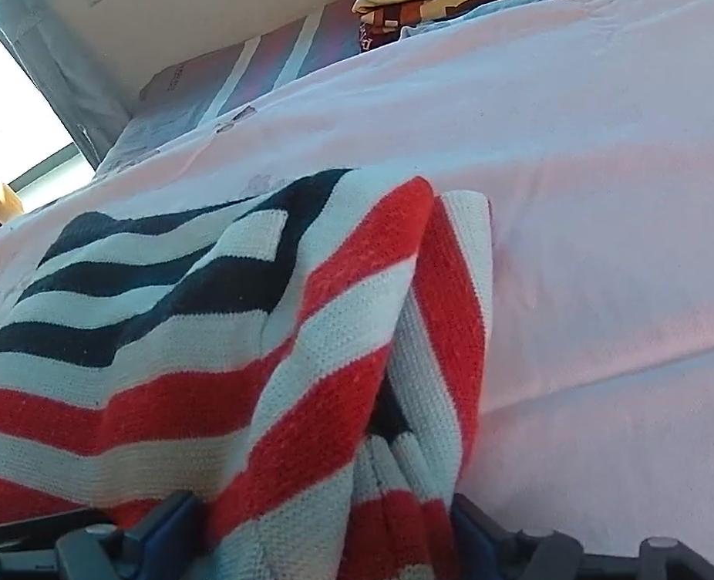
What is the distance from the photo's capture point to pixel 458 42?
339mm

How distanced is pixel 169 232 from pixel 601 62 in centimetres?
22.5

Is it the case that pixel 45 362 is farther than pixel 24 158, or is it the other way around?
pixel 24 158

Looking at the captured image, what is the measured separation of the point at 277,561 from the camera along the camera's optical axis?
100mm

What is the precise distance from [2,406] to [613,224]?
227 millimetres

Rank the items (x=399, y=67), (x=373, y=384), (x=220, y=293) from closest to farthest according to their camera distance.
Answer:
(x=373, y=384) → (x=220, y=293) → (x=399, y=67)

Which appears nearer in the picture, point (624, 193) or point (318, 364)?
point (318, 364)

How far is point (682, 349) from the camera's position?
0.481 ft

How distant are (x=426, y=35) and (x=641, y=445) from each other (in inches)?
12.33

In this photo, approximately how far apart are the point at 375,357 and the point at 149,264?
0.12 metres

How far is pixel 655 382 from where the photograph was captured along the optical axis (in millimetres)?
144

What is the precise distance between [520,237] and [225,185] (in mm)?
189

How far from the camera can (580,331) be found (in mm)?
166

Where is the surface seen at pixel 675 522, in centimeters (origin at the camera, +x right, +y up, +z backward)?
(7.9, -5.3, -11.7)

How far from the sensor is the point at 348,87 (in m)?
0.35

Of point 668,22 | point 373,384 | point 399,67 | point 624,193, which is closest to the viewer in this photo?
point 373,384

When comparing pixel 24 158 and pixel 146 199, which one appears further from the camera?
pixel 24 158

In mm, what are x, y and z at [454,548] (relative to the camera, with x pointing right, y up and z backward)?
(21, -54, -112)

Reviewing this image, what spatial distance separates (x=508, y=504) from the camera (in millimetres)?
139

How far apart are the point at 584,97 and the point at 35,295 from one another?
262mm

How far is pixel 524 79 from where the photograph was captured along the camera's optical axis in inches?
10.91

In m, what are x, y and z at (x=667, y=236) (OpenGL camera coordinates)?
(0.105, 0.021, -0.176)

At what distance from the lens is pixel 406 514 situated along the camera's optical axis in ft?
0.37
